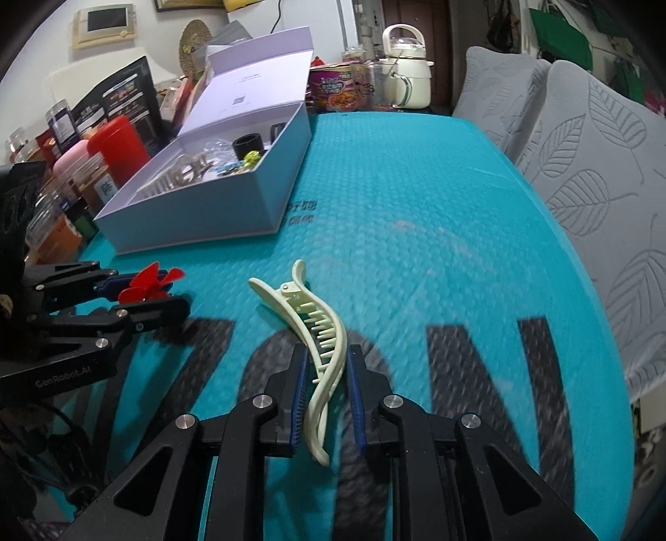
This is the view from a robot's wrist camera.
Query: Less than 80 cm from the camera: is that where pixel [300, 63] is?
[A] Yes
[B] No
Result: A
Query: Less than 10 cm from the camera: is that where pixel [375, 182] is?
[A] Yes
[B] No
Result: B
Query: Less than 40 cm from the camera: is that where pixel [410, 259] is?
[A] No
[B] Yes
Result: B
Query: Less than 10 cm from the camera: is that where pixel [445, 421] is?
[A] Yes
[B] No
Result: A
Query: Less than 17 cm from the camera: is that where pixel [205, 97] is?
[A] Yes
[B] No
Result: B
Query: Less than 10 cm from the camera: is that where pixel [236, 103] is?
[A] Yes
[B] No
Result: B
